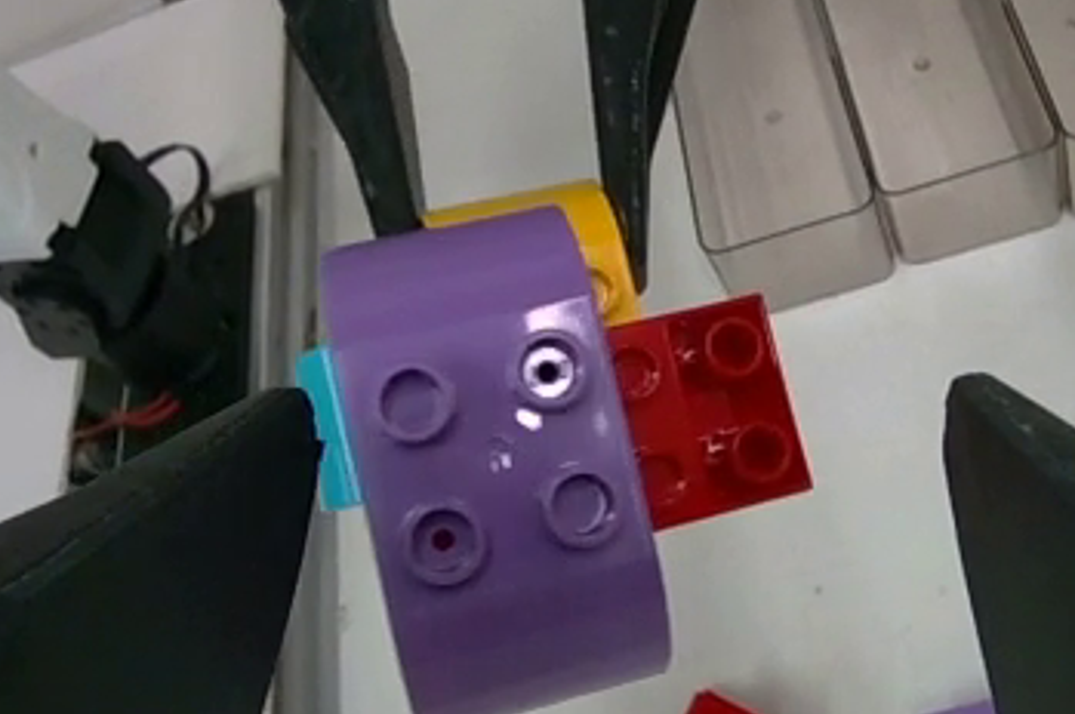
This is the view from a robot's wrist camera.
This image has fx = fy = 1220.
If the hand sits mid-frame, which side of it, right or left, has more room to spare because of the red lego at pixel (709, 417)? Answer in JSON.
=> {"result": "left"}
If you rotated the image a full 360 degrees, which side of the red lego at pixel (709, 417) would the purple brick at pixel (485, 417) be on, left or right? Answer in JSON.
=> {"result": "left"}
